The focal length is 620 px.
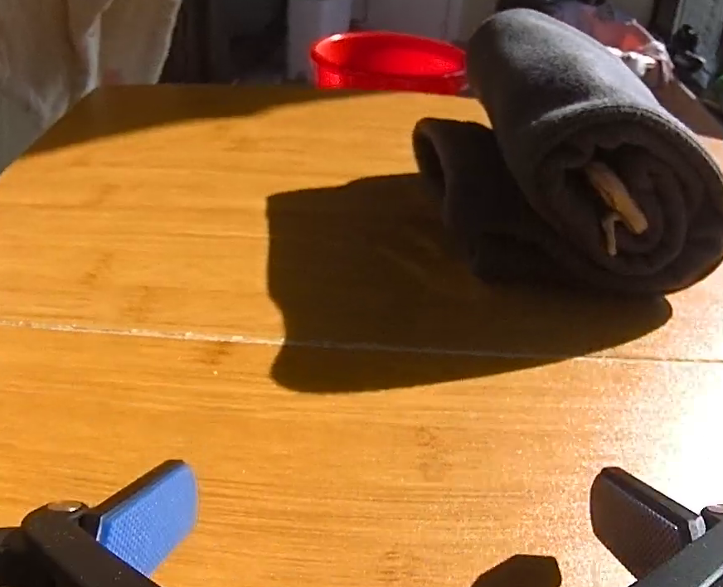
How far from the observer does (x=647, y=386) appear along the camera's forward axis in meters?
0.203

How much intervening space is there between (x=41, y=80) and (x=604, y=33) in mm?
2130

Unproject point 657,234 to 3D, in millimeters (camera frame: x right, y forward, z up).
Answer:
(113, 219, 24)

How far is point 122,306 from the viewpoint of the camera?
0.217 metres

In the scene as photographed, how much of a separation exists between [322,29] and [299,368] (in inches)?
75.91

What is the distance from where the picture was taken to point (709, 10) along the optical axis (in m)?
1.903

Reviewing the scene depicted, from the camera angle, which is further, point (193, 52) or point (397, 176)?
point (193, 52)

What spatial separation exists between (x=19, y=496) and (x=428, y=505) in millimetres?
115

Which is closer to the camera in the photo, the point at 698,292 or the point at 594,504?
the point at 594,504

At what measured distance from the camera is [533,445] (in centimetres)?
17.9

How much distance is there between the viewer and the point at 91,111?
0.371 m

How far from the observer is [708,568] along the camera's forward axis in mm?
74

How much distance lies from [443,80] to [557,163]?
1.015m

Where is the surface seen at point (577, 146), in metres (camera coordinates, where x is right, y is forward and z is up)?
(0.074, 0.203, 0.052)

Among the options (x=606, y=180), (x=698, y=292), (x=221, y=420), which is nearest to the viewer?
(x=221, y=420)

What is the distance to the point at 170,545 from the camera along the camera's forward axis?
0.395 feet

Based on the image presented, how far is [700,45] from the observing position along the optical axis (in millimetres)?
1952

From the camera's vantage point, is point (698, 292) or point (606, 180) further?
point (698, 292)

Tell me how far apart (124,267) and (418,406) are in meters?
0.130

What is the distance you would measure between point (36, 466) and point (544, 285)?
0.196 meters

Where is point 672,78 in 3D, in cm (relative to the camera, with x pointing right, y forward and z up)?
(105.4, 184.6, 75.0)

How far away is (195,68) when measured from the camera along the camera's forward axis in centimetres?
168.8

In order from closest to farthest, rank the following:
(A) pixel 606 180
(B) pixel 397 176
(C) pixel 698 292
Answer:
(A) pixel 606 180 → (C) pixel 698 292 → (B) pixel 397 176
